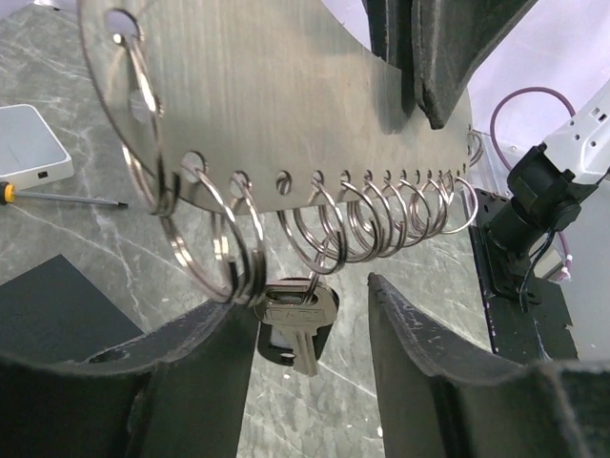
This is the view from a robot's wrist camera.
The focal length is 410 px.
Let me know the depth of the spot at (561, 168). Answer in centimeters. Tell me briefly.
The spot at (561, 168) is at a depth of 44.1 centimeters.

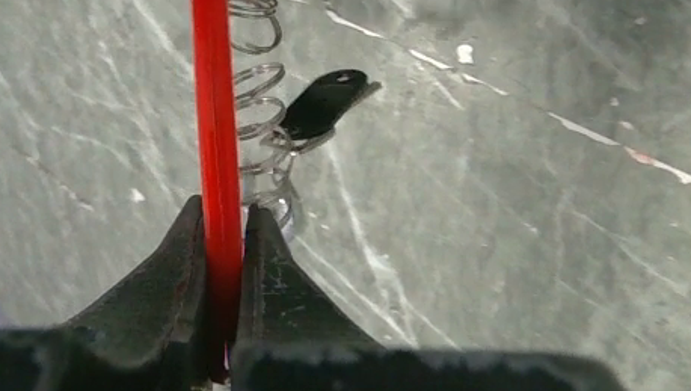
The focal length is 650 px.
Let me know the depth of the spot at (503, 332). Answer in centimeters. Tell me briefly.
The spot at (503, 332) is at a depth of 30.8 centimeters.

